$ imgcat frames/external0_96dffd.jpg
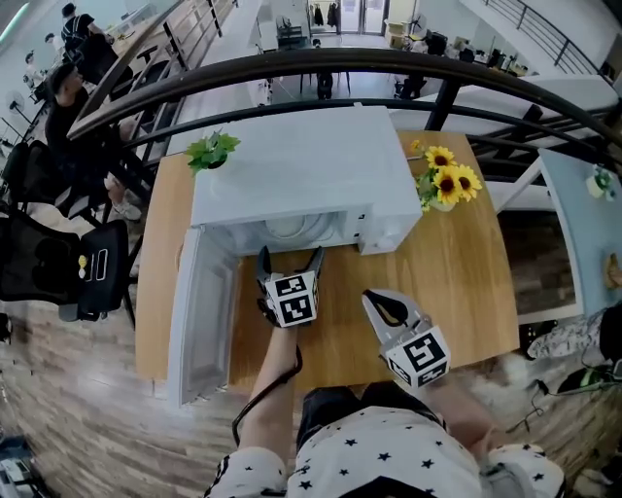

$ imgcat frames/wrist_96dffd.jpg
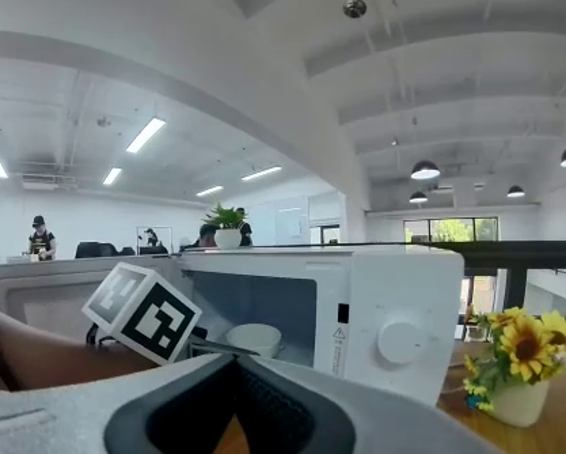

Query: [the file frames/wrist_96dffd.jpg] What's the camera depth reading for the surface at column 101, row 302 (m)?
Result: 0.13 meters
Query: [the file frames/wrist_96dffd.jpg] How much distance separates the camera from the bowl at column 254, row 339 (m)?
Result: 0.34 meters
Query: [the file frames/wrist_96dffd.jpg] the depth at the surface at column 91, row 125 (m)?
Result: 2.55 meters
